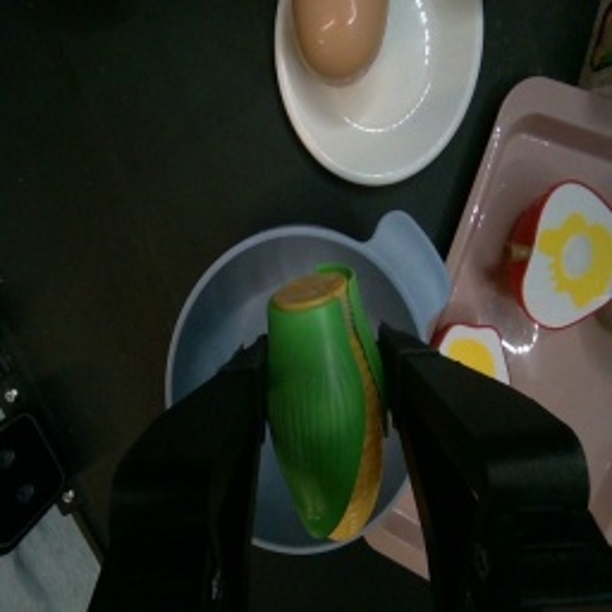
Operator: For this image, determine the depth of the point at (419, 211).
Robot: Approximately 20.4 cm.
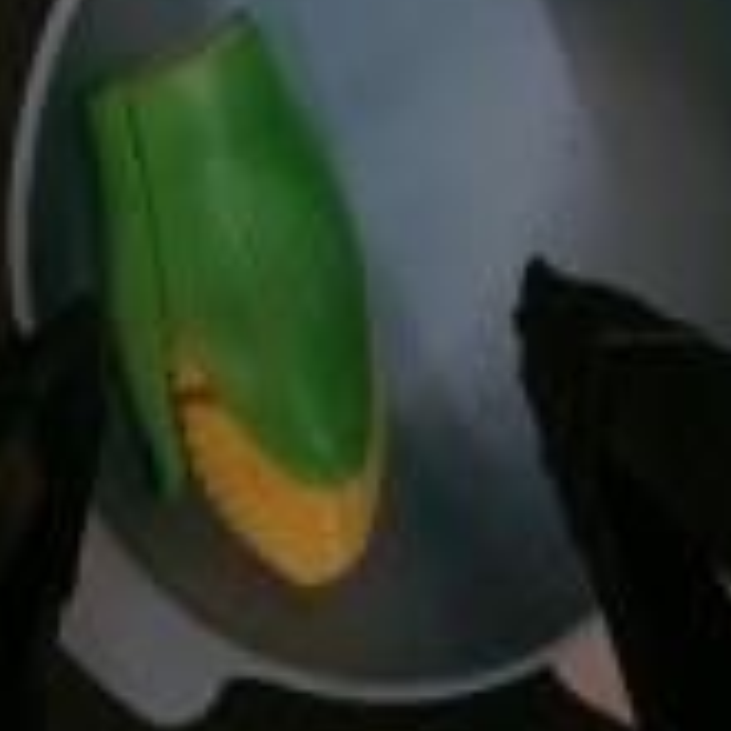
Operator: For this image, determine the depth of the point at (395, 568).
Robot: Approximately 18.9 cm.
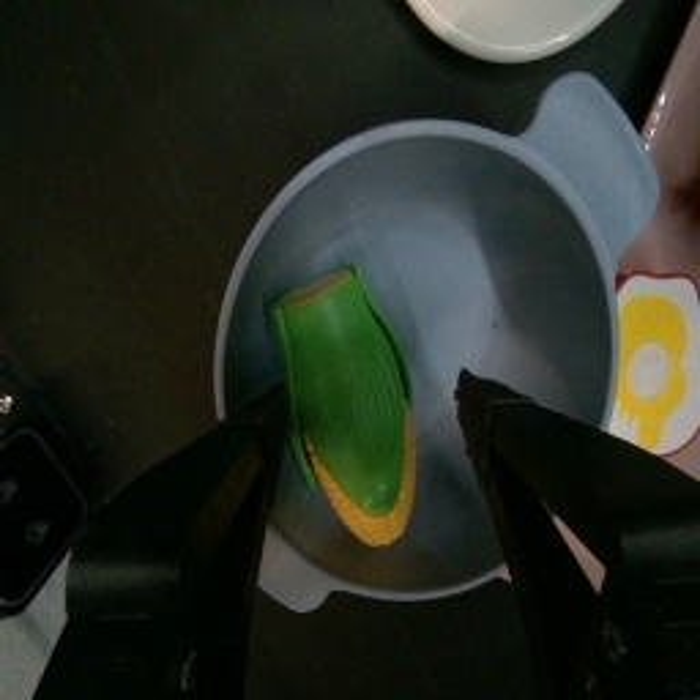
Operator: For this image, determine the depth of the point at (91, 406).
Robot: Approximately 18.3 cm.
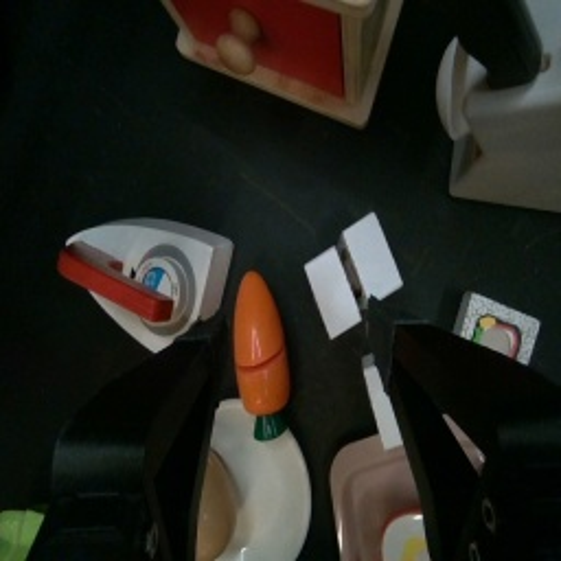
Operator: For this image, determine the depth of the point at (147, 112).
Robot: Approximately 33.3 cm.
